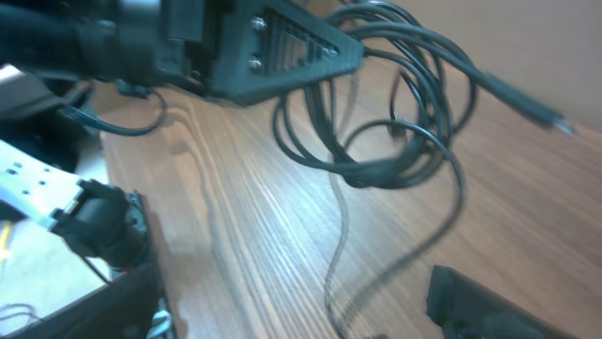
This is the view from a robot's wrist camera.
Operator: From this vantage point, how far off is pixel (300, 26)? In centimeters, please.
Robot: 17.0
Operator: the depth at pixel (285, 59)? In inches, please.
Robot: 6.8
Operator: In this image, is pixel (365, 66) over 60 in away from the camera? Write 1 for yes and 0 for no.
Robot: 0
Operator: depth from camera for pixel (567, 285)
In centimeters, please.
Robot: 37.1
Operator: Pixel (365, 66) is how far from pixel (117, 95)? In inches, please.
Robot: 27.0
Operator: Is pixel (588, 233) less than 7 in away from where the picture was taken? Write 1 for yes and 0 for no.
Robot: 0
